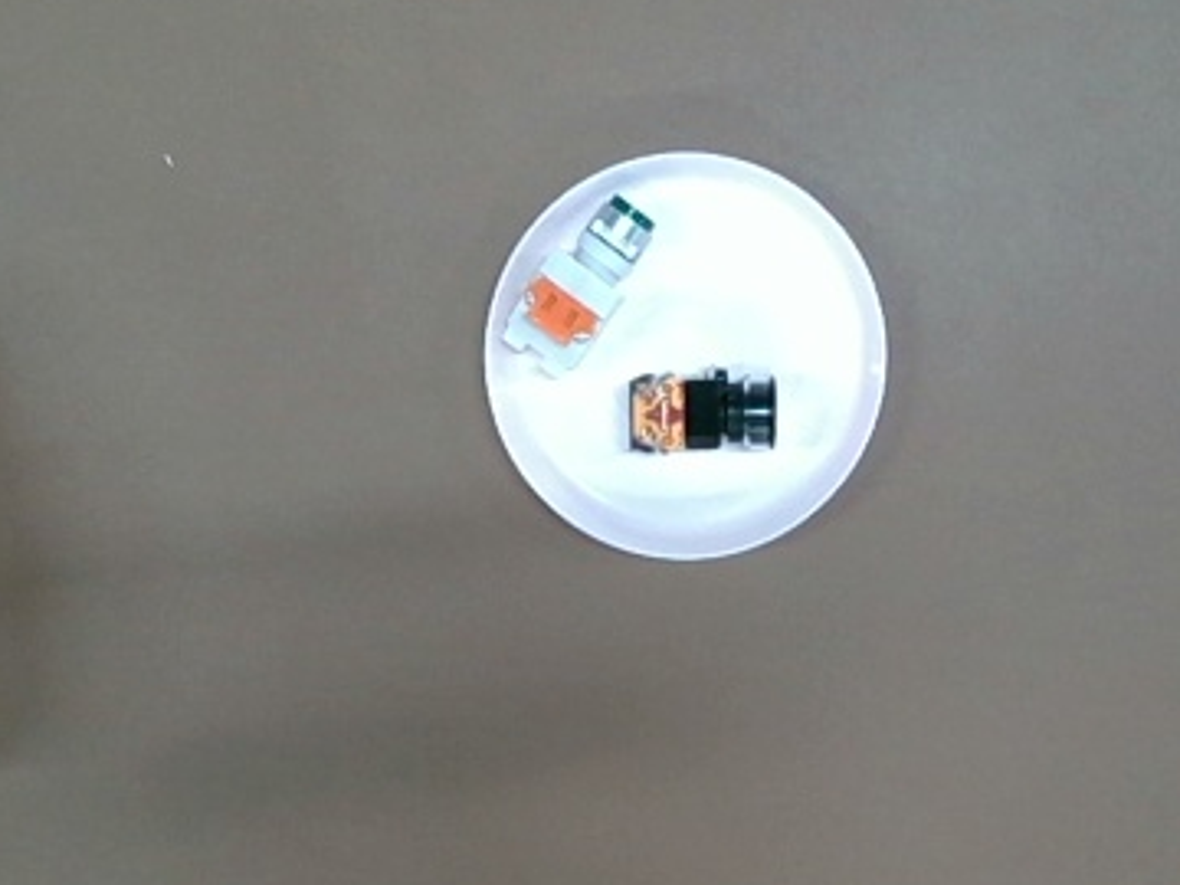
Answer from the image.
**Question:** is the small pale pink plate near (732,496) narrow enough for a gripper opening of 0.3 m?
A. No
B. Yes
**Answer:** B

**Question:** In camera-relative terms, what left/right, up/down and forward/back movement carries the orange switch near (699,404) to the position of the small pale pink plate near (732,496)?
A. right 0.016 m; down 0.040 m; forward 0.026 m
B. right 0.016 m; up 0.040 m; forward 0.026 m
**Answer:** A

